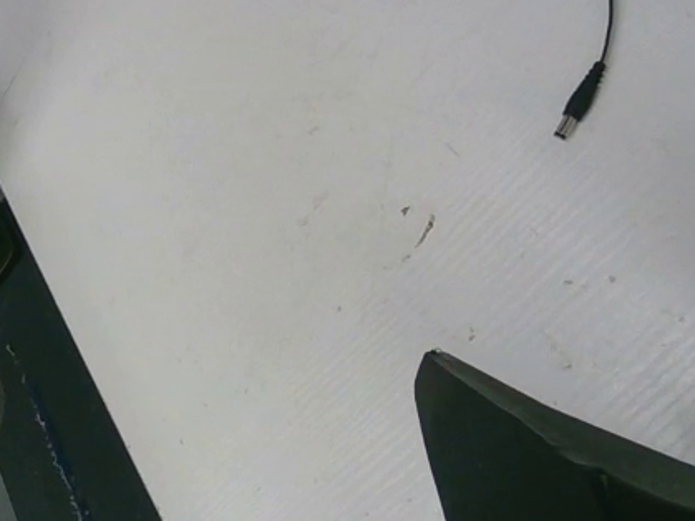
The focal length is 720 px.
Query: distance camera the spot at pixel (17,102)
Options: 299 mm | 577 mm | 80 mm | 155 mm
Result: 577 mm
Query: Depth estimate for the spot at pixel (160,186), please.
Options: 279 mm | 768 mm | 168 mm | 463 mm
Result: 463 mm
Query: distance from camera to the spot at pixel (511,233)?
Options: 175 mm | 335 mm | 643 mm
Result: 335 mm
Query: Which is further off, the spot at pixel (516,486) or the spot at pixel (216,428)?
Options: the spot at pixel (216,428) | the spot at pixel (516,486)
Result: the spot at pixel (216,428)
Query: Now find how far the spot at pixel (516,486) is from the spot at pixel (511,233).
Options: 237 mm | 387 mm | 145 mm
Result: 237 mm
Query: So which is further, the spot at pixel (652,214) or the spot at pixel (405,214)?
Options: the spot at pixel (405,214) | the spot at pixel (652,214)
Result: the spot at pixel (405,214)
Query: Based on this photo, what's the distance between the spot at pixel (652,214) and the spot at pixel (405,214)?
Options: 32 mm | 72 mm | 107 mm | 48 mm
Result: 107 mm
